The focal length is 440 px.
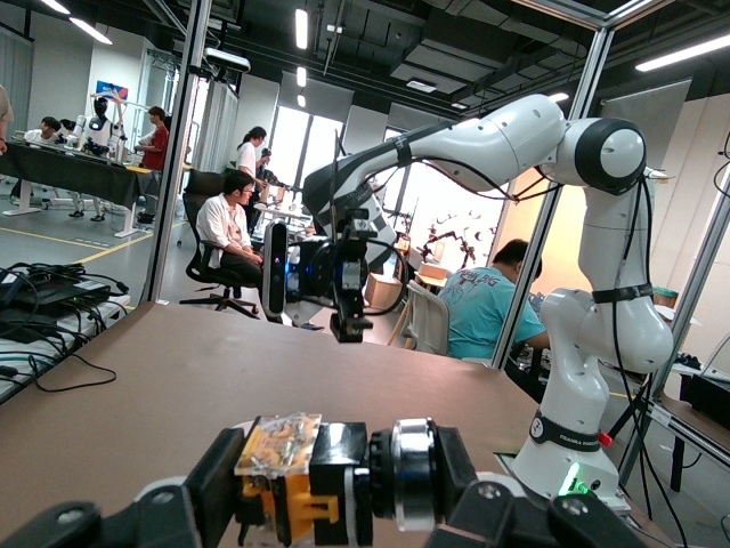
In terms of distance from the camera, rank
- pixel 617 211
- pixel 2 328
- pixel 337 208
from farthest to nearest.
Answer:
pixel 2 328, pixel 617 211, pixel 337 208

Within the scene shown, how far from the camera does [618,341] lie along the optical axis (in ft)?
2.42

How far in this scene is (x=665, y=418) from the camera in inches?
63.19

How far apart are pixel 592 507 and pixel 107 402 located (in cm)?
89.5

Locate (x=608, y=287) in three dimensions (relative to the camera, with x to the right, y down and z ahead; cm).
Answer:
(40.4, 1.4, 73.9)

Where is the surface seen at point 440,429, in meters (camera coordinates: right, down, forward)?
(0.025, 0.052, 0.151)

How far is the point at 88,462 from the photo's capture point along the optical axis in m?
0.64

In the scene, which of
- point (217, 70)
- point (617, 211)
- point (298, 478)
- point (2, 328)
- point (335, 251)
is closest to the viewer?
point (298, 478)

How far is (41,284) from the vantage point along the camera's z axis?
3.579ft

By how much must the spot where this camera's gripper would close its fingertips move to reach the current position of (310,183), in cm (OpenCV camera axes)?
(-7.1, -19.7, 45.9)

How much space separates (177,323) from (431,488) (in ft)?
4.10

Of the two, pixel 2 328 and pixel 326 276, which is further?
pixel 2 328

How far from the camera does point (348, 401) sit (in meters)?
1.04

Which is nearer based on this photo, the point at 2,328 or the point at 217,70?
the point at 2,328

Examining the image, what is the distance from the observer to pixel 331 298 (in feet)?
1.84

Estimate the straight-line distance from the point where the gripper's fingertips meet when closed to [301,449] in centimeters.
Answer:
2.4

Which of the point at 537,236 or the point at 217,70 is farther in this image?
the point at 537,236

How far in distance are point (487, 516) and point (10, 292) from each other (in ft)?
4.11

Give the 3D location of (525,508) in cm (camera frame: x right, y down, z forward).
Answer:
(4.1, 6.0, 11.4)

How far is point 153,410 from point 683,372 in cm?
226.1

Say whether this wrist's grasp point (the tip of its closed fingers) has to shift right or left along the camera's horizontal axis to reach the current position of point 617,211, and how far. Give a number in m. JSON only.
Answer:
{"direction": "right", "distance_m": 0.408}

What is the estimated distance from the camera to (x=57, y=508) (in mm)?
104

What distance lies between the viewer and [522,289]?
1488 mm

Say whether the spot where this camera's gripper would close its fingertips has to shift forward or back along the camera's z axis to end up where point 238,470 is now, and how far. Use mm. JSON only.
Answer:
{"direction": "back", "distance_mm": 29}

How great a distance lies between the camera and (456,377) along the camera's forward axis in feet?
4.55

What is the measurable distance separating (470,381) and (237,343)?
71.5cm

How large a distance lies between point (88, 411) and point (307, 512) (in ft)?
2.62
